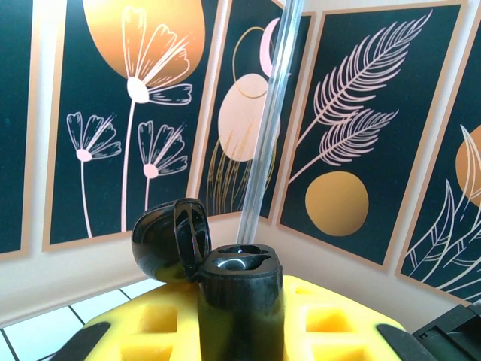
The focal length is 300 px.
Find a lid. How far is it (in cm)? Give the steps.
Pixel: (170, 235)
Opposite edges: (170, 202), (172, 281)
Size in the image = sqrt((172 - 170)^2 + (281 - 202)^2) = 79 px
Actual size: about 2.1 cm
Distance from the camera = focal length * actual size / size in the image = 300 * 2.1 / 79 = 8.0 cm
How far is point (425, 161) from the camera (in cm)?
67.6
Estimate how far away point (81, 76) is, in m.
0.49
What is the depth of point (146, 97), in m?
0.60
